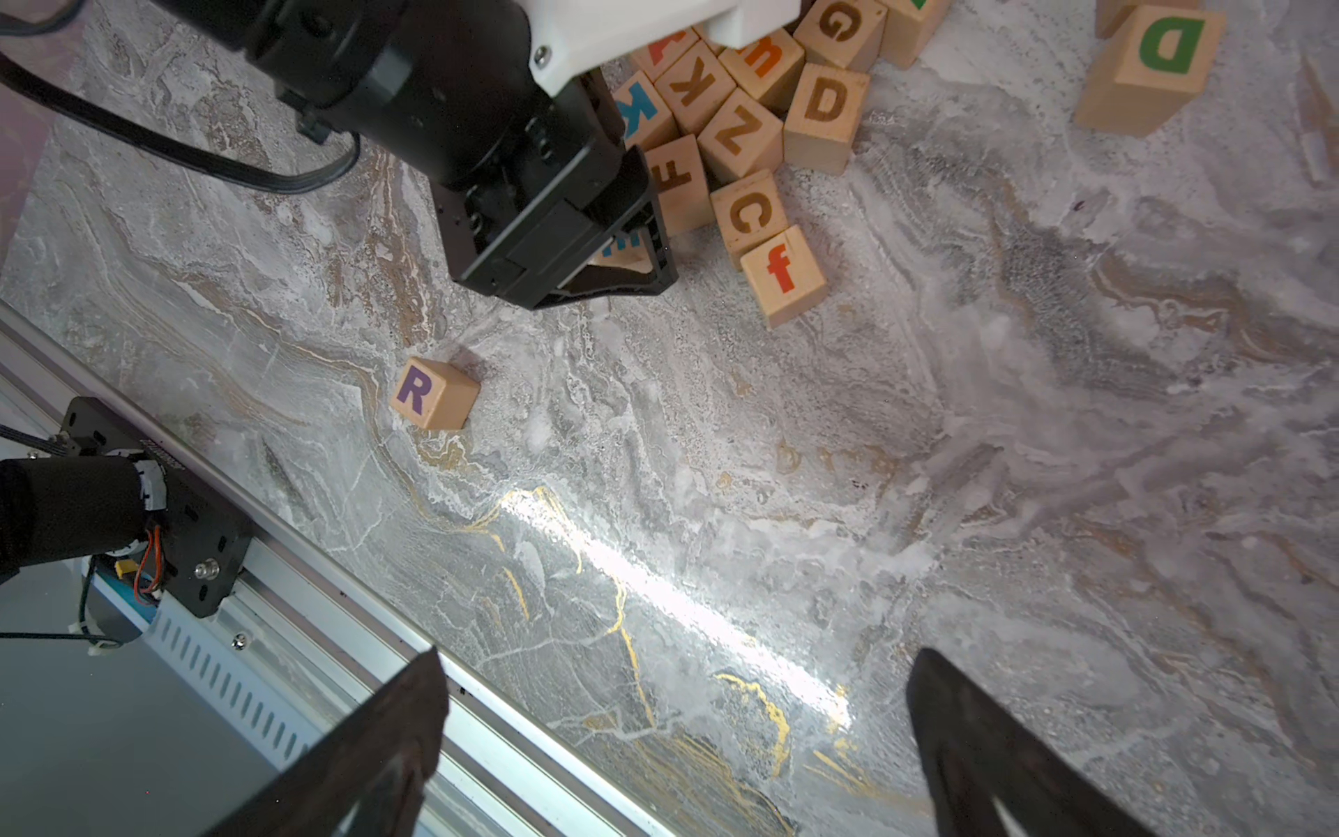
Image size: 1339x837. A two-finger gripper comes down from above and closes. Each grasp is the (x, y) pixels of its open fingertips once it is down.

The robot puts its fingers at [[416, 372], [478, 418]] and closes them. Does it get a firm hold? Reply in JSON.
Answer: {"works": true}

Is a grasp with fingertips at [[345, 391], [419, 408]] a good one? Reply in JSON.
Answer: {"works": false, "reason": "finger_hits_object"}

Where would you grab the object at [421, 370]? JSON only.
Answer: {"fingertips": [[421, 452], [474, 338]]}

